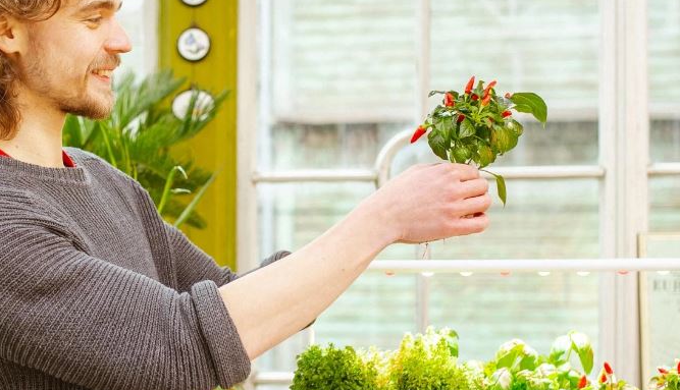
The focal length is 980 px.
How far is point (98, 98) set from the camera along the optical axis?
47.5 inches

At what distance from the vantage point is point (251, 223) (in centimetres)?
315

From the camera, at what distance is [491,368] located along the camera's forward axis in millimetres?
1547

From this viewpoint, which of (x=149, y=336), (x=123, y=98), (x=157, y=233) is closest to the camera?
(x=149, y=336)

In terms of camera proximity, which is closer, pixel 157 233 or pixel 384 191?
pixel 384 191

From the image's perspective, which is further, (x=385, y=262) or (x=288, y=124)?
(x=288, y=124)

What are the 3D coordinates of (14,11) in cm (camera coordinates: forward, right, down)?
(116, -39, -22)

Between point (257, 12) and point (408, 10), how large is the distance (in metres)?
0.48

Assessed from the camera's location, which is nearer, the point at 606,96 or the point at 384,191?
the point at 384,191

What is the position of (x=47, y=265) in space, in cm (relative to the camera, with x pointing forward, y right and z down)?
(97, -29, 7)

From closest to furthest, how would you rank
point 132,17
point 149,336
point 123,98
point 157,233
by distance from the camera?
point 149,336 → point 157,233 → point 123,98 → point 132,17

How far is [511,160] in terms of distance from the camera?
311 cm

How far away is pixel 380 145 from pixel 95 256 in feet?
6.76

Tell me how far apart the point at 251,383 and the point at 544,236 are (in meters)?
1.03

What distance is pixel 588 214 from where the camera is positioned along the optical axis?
10.2ft

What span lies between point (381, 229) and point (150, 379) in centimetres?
29

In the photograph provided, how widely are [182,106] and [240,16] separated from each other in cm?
35

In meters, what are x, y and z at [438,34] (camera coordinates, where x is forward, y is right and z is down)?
(3.18, 0.31, -0.51)

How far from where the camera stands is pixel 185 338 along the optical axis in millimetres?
963

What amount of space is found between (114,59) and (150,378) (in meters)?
0.46

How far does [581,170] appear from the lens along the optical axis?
3069mm

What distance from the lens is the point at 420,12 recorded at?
3.15m

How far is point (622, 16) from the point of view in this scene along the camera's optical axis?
3.08 m
